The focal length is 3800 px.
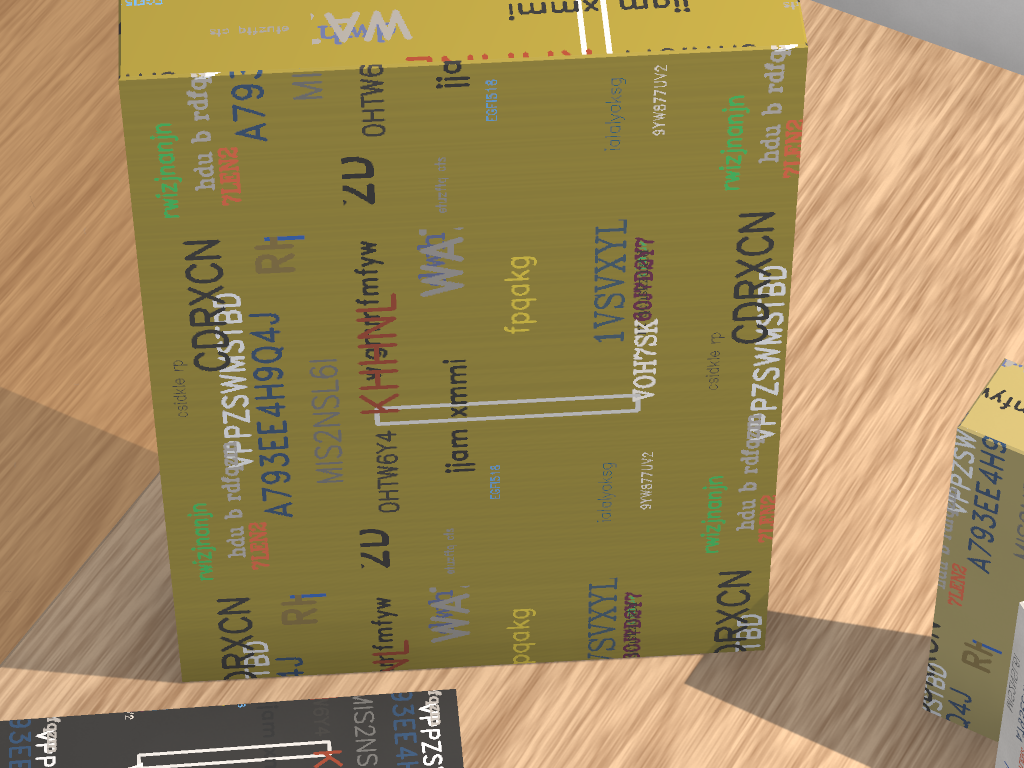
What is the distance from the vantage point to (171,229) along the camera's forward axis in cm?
120.2

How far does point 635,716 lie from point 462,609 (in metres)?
0.073

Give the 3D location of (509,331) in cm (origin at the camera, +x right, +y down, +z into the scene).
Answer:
(-0.1, -1.7, 124.6)

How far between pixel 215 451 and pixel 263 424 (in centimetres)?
2.1

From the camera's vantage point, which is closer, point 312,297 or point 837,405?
point 312,297

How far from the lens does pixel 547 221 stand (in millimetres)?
1211

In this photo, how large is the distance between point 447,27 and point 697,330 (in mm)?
148

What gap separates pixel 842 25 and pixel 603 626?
36.1 centimetres

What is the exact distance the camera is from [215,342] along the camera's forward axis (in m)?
1.241

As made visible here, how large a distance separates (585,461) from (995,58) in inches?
14.96

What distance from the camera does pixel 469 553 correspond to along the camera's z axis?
4.354ft

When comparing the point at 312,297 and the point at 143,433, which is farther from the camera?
the point at 143,433

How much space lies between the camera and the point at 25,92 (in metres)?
2.815

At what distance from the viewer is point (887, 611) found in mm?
1391

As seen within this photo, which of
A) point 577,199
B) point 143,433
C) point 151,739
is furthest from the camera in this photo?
point 143,433

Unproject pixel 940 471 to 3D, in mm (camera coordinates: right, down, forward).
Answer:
(162, 33, 1438)

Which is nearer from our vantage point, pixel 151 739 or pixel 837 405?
pixel 151 739

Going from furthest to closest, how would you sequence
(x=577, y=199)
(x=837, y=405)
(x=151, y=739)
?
(x=837, y=405), (x=151, y=739), (x=577, y=199)

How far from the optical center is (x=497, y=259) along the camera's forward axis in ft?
4.008

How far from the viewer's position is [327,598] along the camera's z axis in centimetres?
134.0

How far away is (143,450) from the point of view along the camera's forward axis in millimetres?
2571

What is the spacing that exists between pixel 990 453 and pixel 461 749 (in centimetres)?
22.2

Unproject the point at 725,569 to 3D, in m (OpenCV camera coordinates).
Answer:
(0.075, 0.066, 1.343)
